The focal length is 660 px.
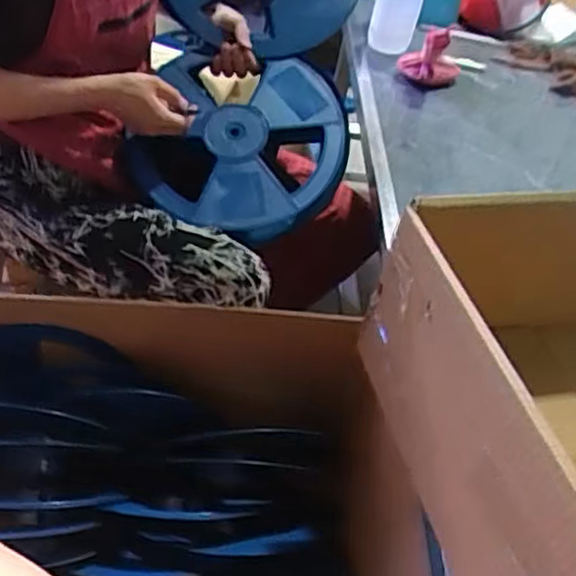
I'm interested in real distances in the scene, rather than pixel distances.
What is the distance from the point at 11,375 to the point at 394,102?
0.91m

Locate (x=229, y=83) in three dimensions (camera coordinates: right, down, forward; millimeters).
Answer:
(-111, -378, 1260)

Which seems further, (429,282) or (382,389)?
(382,389)

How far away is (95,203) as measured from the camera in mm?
950

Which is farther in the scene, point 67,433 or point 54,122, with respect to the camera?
point 54,122

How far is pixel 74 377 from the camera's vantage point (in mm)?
893

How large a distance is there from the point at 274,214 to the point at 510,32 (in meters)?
0.87

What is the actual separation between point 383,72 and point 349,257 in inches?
17.28

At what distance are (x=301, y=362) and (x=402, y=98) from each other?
27.16 inches

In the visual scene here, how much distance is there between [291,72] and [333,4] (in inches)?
4.63

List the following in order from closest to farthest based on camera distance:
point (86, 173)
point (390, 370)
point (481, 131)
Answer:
point (390, 370)
point (86, 173)
point (481, 131)

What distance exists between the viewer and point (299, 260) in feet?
3.87

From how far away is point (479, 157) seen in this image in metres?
1.21

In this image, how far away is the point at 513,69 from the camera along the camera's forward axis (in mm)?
1477

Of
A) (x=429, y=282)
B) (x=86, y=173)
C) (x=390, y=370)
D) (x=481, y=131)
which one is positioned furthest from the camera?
(x=481, y=131)

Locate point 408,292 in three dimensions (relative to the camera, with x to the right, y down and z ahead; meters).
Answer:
(0.114, 0.006, 0.645)

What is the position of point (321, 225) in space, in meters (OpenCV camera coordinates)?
(0.054, -0.103, 1.129)

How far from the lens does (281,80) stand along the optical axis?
1.09 m

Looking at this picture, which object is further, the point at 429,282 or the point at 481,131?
the point at 481,131

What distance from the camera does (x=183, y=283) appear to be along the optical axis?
2.904 feet

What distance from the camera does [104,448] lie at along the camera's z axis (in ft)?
2.71

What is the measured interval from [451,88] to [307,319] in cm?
70.6

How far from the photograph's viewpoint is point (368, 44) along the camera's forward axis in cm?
152.4
